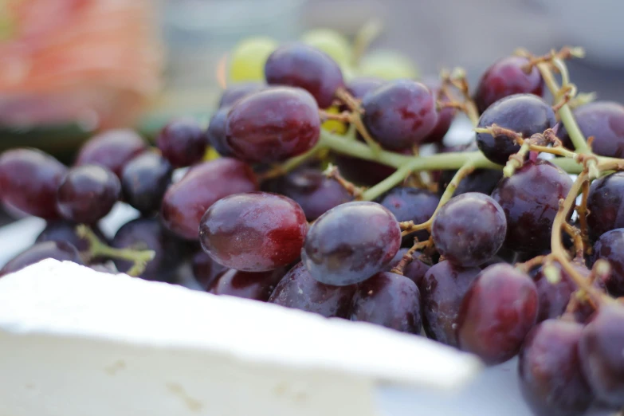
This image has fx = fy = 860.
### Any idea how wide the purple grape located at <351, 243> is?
2.1 centimetres

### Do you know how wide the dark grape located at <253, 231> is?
1.8 centimetres

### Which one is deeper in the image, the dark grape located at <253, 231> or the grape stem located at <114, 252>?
The grape stem

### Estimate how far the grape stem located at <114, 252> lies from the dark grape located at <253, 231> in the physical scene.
5.7 centimetres

